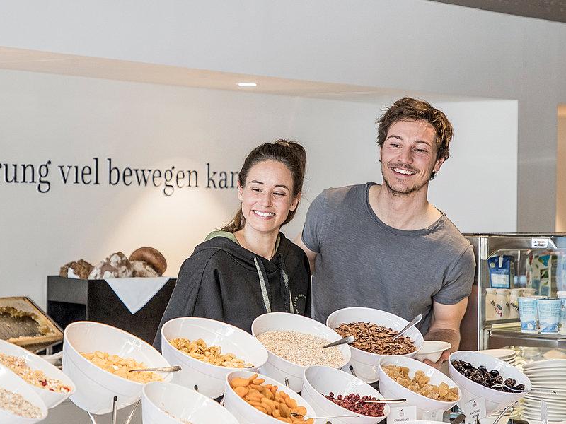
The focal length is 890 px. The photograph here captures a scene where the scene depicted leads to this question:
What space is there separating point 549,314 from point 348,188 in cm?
75

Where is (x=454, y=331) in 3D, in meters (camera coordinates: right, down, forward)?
(0.51, 0.36, 2.70)

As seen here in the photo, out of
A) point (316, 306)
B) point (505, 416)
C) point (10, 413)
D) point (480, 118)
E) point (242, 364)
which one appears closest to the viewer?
point (10, 413)

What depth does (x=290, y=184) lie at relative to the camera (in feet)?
7.50

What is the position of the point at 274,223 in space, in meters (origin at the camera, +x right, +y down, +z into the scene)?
(-0.02, 0.03, 2.26)

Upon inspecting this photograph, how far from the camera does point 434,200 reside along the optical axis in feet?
16.2

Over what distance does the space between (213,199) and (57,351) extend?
1191mm

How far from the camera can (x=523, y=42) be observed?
4644mm

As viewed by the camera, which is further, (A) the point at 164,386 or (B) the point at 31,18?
(B) the point at 31,18

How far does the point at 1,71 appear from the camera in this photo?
3.77 m

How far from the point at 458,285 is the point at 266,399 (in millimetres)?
1253

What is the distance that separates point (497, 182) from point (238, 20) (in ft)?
5.74

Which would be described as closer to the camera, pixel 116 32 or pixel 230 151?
pixel 116 32

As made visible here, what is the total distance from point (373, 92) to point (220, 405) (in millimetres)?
2937

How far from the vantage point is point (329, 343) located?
6.76ft

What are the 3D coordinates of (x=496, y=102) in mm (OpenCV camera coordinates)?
(1098, -567, 4643)

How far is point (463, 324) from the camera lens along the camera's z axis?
2.87 m

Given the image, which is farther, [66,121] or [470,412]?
[66,121]

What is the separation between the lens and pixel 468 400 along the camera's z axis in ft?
6.95

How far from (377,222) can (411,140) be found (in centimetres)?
27

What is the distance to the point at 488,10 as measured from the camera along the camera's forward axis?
4492 millimetres

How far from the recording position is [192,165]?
176 inches

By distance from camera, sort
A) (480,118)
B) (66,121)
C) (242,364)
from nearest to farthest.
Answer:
(242,364) < (66,121) < (480,118)
